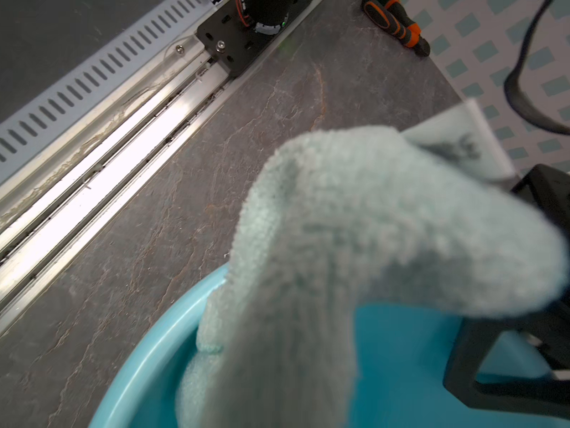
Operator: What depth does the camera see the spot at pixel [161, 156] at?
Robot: Depth: 26.1 centimeters.
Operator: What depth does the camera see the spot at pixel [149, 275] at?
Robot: Depth: 24.3 centimeters.
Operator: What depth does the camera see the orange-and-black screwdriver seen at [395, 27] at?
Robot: Depth: 44.6 centimeters.
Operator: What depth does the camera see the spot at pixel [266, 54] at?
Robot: Depth: 33.3 centimeters.
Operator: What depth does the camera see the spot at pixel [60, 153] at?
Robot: Depth: 21.8 centimeters.
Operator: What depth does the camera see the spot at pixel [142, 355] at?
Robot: Depth: 8.5 centimeters.
